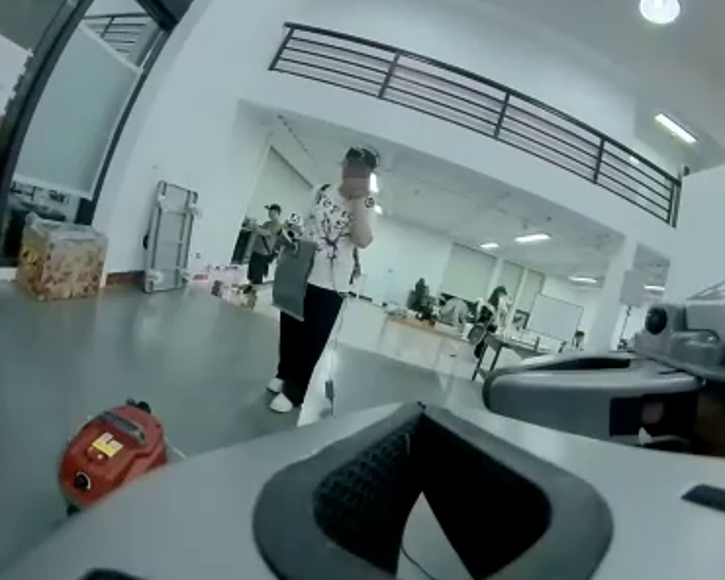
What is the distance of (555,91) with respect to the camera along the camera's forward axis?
305.4 cm

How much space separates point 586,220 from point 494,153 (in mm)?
1562

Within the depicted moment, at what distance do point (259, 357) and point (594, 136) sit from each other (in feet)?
16.188

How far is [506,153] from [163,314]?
4.088 m

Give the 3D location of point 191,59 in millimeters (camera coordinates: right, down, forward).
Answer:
(-1816, -2196, 2316)

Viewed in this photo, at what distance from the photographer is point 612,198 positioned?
2950mm

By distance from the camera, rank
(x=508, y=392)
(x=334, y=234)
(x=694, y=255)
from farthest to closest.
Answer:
(x=694, y=255)
(x=334, y=234)
(x=508, y=392)

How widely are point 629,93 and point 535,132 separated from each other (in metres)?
2.191

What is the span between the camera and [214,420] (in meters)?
1.531

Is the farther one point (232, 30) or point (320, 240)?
point (232, 30)

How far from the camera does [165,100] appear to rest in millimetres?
2329

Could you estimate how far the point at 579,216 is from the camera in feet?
10.200

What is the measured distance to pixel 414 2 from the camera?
3.119 metres

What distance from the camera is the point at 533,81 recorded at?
3.068 meters

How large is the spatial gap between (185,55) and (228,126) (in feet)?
3.885

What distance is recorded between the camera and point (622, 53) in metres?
2.578

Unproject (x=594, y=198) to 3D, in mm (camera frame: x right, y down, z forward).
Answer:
(2991, -1158, 2985)

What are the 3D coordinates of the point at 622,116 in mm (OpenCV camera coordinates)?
(3919, -2659, 2987)

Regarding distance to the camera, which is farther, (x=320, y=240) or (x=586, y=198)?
(x=586, y=198)

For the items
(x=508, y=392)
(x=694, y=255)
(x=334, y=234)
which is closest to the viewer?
(x=508, y=392)

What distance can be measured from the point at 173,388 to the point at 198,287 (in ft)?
8.160

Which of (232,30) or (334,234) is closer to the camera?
(334,234)

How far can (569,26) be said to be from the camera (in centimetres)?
265.9
